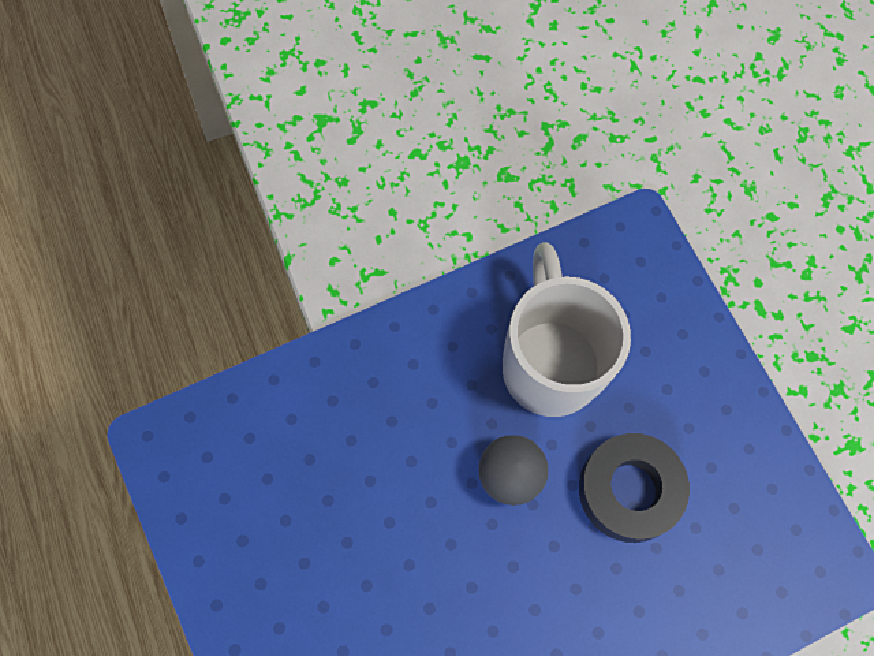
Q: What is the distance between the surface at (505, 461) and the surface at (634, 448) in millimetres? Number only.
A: 87
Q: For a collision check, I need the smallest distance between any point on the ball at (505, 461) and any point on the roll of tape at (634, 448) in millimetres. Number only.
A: 23
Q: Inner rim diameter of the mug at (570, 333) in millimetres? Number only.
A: 63
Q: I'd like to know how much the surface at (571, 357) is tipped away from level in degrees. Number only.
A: 0
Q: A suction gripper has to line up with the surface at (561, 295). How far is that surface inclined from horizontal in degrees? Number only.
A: 89
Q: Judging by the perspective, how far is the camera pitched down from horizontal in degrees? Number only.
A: 71
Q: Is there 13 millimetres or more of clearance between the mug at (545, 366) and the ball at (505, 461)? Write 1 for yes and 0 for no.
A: 1
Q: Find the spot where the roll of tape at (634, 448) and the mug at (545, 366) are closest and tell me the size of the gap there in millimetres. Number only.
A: 26
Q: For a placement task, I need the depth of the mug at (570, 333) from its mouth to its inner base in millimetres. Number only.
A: 65
